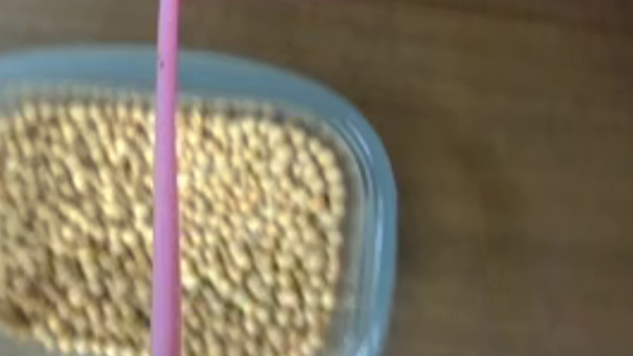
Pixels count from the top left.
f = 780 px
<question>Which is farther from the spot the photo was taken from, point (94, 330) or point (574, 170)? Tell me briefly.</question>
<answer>Point (574, 170) lies farther out.</answer>
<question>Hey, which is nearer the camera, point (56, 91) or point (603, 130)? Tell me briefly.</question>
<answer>Point (56, 91) is in front.</answer>
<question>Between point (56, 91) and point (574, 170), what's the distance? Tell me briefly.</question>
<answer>They're about 20.4 centimeters apart.</answer>
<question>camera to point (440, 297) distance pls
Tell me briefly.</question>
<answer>Approximately 32.7 centimeters.</answer>
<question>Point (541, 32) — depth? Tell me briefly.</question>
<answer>32.9 centimeters or so.</answer>
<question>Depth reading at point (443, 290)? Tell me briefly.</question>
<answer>The depth is 32.7 centimeters.</answer>
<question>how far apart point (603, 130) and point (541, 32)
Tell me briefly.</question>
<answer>Close to 4.5 centimeters.</answer>
